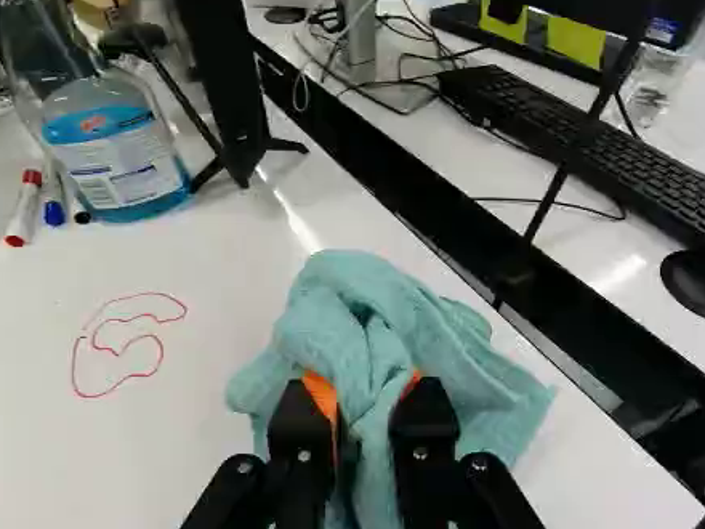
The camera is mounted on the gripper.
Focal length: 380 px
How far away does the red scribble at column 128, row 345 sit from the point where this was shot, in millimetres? about 332 mm
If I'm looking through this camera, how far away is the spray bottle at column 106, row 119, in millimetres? about 362 mm
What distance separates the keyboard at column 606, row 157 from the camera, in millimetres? about 444 mm
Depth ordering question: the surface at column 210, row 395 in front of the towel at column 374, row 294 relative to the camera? nope
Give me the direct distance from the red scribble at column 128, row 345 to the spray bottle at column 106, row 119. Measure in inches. about 8 in
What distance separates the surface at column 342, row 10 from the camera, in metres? about 0.60 m
